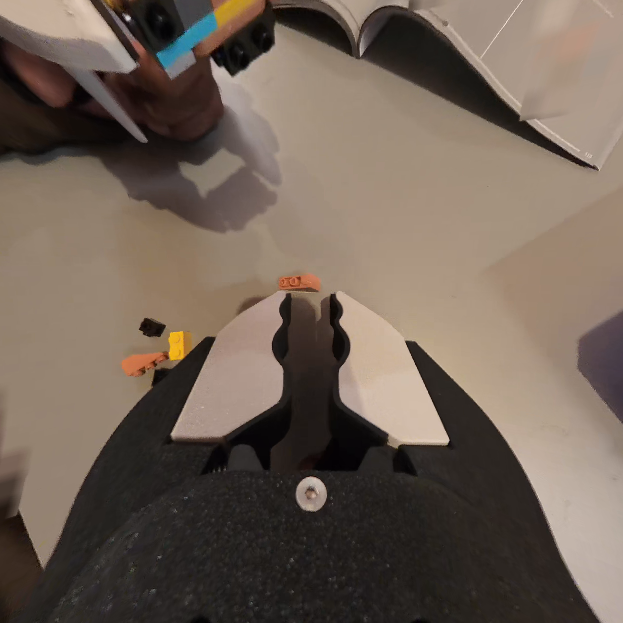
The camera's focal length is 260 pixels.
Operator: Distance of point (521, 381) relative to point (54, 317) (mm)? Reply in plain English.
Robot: The distance is about 285 mm.
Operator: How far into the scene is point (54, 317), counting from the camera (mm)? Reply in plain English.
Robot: 169 mm from the camera.
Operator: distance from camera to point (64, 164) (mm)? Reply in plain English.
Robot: Its depth is about 189 mm.
